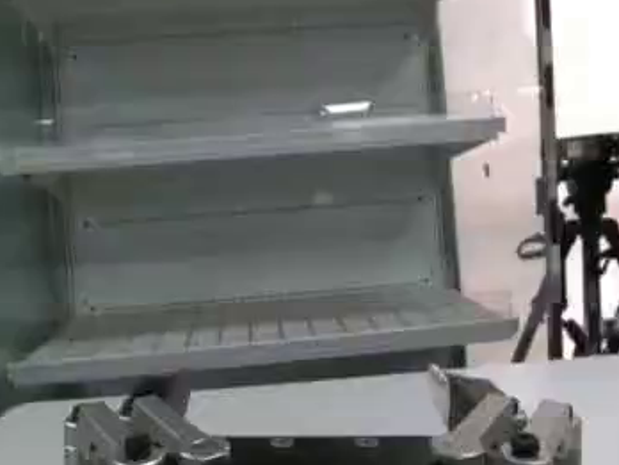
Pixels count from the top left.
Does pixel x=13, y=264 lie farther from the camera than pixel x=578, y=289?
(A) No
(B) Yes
A
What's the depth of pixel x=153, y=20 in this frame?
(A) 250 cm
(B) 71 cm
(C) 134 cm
C
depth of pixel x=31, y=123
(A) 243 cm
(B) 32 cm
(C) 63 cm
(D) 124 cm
D
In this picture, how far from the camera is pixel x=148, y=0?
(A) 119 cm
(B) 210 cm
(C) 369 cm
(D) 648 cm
A
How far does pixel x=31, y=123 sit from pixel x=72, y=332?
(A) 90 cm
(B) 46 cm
B
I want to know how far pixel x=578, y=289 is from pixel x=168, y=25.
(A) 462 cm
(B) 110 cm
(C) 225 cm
B
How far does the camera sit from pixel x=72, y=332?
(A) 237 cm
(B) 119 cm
B
